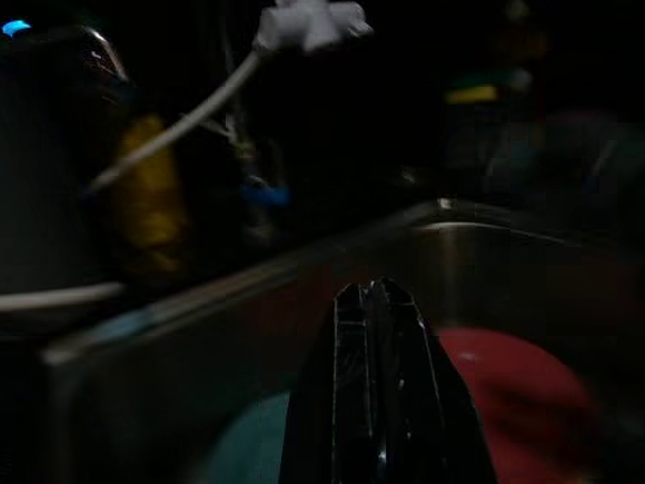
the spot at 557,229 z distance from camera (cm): 50.4
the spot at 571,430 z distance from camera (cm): 42.0
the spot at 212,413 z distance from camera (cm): 48.4
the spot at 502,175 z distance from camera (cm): 66.9
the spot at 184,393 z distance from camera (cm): 46.1
